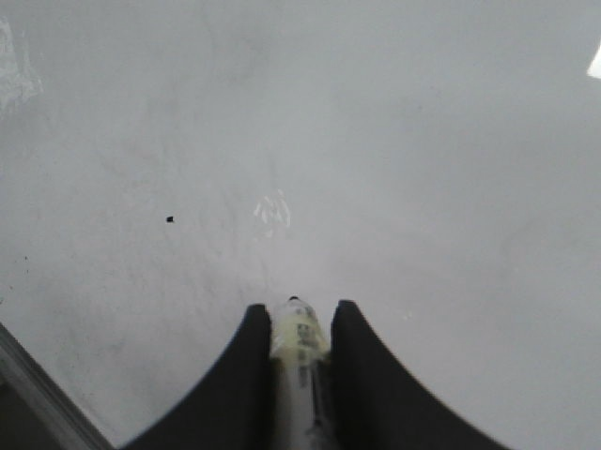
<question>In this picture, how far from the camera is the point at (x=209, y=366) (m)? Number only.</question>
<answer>0.208</answer>
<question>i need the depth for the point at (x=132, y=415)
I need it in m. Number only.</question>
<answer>0.220</answer>
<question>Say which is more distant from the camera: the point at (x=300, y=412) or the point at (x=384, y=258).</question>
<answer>point at (x=384, y=258)</answer>
